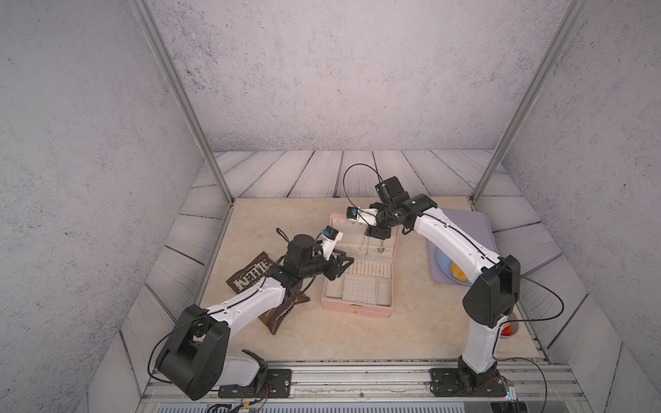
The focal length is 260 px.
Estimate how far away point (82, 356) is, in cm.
55.3
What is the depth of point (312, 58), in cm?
82.5
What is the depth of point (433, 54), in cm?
81.4
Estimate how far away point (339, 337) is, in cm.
83.6
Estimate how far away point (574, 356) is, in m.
0.756
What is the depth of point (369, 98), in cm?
91.9
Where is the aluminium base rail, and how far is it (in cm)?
(312, 383), 75.7 cm
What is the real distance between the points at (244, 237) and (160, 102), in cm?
55.6
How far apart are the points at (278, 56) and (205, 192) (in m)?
0.593
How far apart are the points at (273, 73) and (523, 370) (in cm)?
121.2
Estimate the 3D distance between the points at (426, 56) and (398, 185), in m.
0.467
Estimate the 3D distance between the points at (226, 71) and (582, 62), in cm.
104.5
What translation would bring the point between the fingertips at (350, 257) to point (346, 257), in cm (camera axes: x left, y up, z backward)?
1.5, 0.7, 5.4
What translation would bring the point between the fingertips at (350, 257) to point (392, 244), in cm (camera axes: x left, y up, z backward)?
-15.0, 3.2, -7.9
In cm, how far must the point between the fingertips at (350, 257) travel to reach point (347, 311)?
19.7
